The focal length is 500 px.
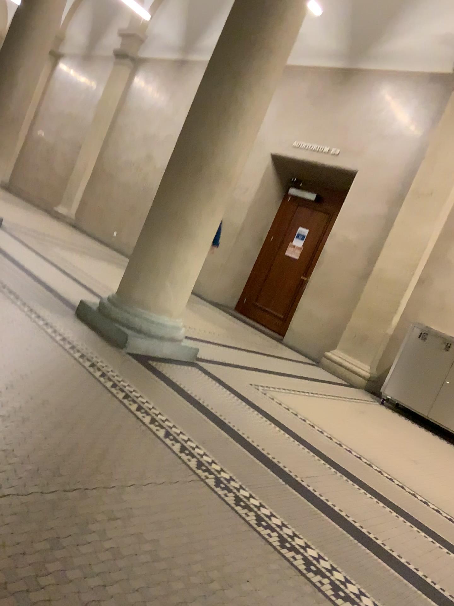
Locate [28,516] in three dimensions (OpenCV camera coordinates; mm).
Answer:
(-546, 605, 1391)

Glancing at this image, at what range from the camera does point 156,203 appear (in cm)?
372

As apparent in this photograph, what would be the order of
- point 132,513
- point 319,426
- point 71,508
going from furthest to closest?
point 319,426 > point 132,513 > point 71,508

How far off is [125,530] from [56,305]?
247cm

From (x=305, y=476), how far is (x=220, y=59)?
2.83 meters

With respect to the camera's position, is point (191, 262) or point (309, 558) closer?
point (309, 558)

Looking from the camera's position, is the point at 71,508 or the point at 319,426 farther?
the point at 319,426

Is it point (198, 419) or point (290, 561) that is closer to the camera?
point (290, 561)

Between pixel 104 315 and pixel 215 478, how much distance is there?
5.94ft

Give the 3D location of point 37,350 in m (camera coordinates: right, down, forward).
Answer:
(-0.99, 0.28, 2.65)

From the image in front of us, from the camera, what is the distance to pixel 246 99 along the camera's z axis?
3.53m

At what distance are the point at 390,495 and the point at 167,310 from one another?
6.30 feet

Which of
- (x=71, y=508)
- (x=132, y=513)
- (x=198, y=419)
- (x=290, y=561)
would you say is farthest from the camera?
(x=198, y=419)

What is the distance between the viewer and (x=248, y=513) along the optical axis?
1946mm

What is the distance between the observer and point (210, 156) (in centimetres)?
357

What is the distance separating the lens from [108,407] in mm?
2342

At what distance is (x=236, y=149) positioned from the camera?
11.8 feet

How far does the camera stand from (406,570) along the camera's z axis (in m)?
2.03

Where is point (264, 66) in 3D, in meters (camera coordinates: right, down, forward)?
(0.27, -1.61, 3.54)

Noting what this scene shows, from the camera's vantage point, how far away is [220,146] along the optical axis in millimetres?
3576

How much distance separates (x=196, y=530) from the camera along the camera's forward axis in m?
1.68

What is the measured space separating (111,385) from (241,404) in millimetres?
999

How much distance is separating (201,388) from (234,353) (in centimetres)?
143
